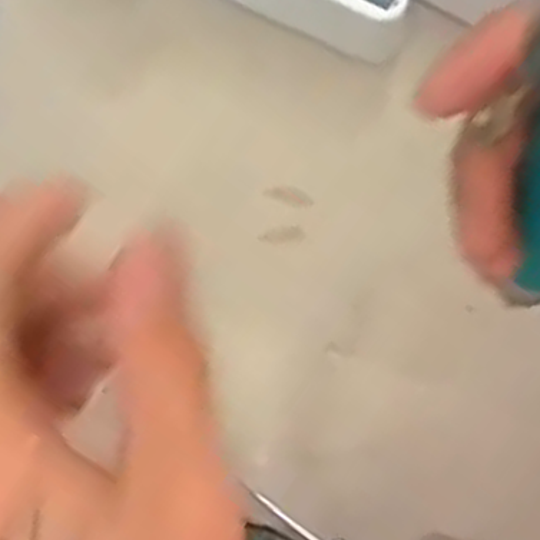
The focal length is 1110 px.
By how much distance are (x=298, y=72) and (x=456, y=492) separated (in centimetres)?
20.1

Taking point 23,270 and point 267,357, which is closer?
point 23,270

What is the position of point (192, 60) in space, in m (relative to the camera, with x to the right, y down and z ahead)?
(-0.036, -0.096, 0.517)

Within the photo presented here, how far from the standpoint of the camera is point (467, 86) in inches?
10.03

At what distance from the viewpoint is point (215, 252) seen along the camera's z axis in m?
0.474

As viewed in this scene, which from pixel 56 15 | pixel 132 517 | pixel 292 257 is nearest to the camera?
pixel 132 517

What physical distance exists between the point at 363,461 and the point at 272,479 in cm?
3.7

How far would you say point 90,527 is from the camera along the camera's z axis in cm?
21.6

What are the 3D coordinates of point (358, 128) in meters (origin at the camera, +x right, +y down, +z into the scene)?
(0.039, -0.062, 0.491)

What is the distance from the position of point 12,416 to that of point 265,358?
239 millimetres

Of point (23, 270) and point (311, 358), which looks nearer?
point (23, 270)

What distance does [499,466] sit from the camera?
0.436m

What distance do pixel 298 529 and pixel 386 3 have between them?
22.1cm

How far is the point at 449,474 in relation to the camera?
0.435 m

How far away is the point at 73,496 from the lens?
21.7 cm

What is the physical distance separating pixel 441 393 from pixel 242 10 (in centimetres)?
19.9

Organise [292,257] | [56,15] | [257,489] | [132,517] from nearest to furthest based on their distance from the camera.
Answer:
[132,517] < [257,489] < [292,257] < [56,15]

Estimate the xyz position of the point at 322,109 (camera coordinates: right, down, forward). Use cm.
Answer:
(2.4, -7.1, 49.9)

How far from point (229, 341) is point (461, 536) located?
0.122 metres

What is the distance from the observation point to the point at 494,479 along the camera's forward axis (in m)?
0.434

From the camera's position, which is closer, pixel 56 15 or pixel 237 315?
pixel 237 315

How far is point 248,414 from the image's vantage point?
440 mm

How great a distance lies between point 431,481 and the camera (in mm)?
434
